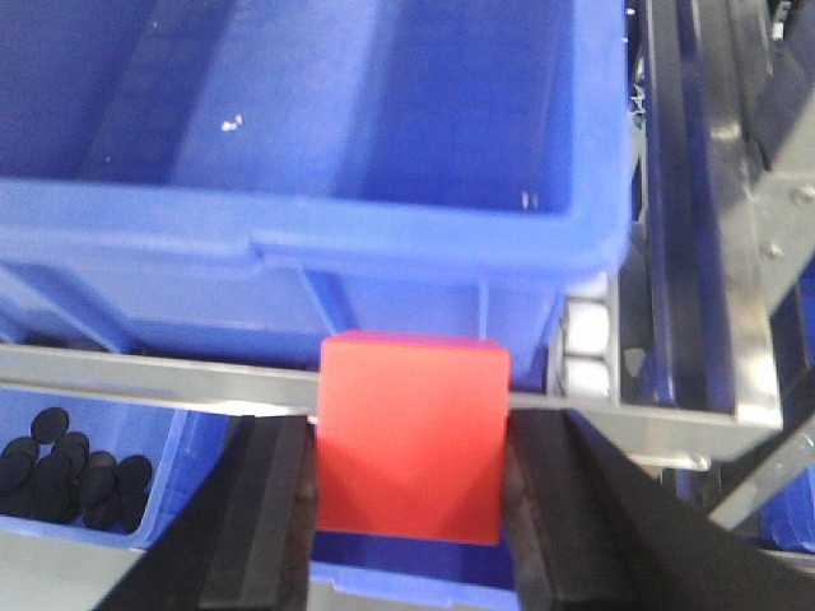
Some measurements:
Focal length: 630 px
Edge to edge, the red cube spans 3 cm.
